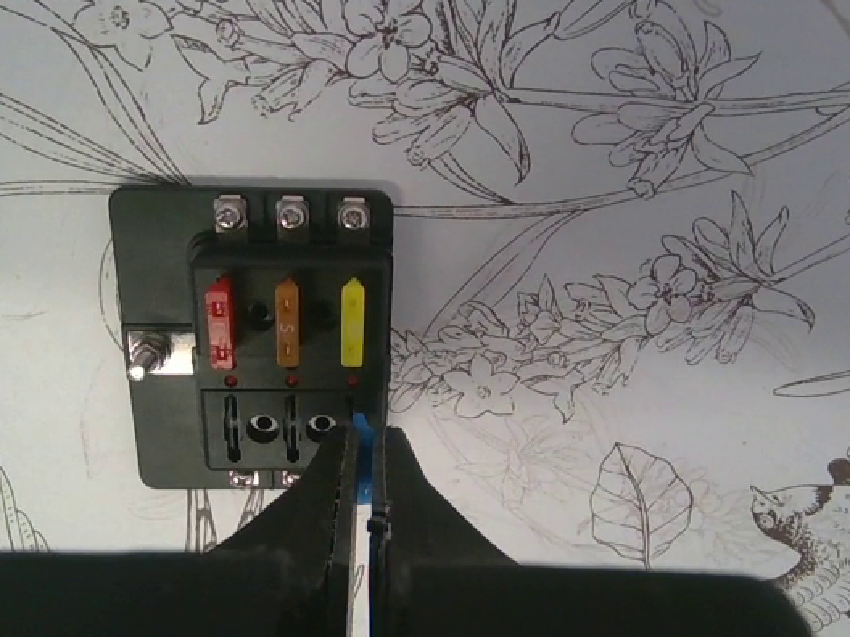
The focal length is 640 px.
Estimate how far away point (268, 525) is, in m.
0.087
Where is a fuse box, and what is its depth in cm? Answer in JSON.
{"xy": [258, 290], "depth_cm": 14.7}
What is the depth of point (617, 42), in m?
0.152
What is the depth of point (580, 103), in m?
0.156
